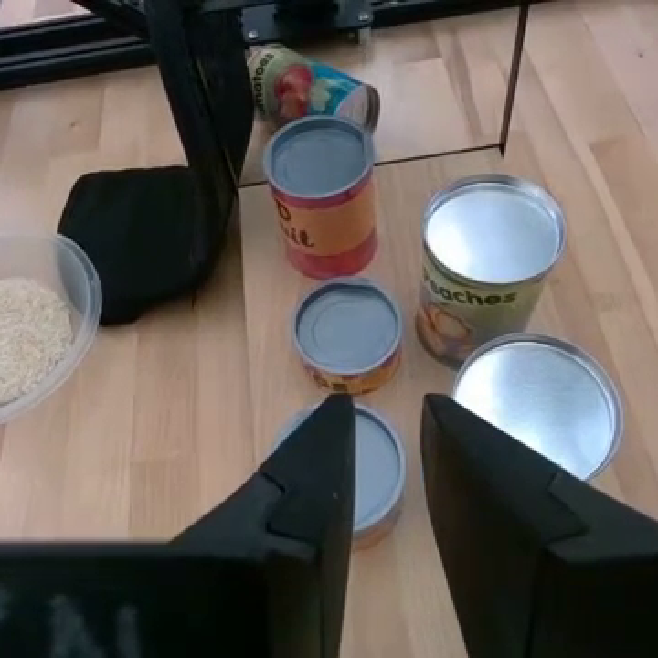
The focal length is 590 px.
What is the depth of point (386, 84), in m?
0.555
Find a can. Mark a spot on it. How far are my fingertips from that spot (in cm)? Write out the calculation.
Where the fingertips would meet: at (386, 428), depth ≈ 10.9 cm
Can: at (492, 220), depth ≈ 29.4 cm
Forward = object depth − fingertip depth = 29.4 − 10.9 = 18.5 cm
Right of the fingertips ≈ 7.1 cm
Down from the fingertips ≈ -7.2 cm
Total distance = √(forward² + right² + down²) = √(18.5² + 7.1² + (-7.2)²) = 21.1 cm
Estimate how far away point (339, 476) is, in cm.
7.4
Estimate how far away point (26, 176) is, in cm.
54.5
